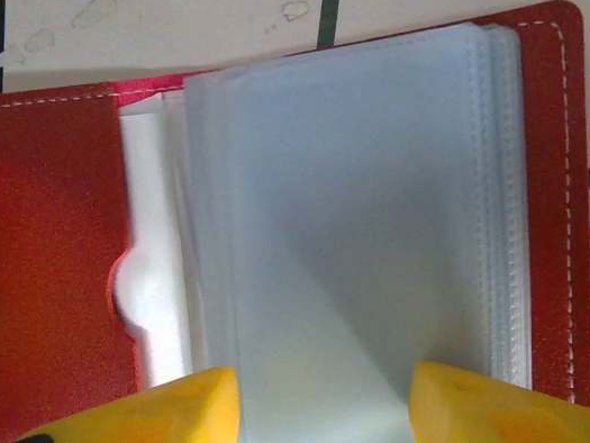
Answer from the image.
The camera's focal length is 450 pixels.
sensor-to-spot at [250, 109] distance ... 4in.
the spot at [473, 168] z distance from camera ... 3in.
dist the spot at [402, 25] to the spot at [370, 286] ... 2in.
the spot at [498, 307] depth (from camera) ... 3in.
distance from camera to the spot at [370, 286] ... 4in.
the spot at [402, 25] camera distance ... 4in.
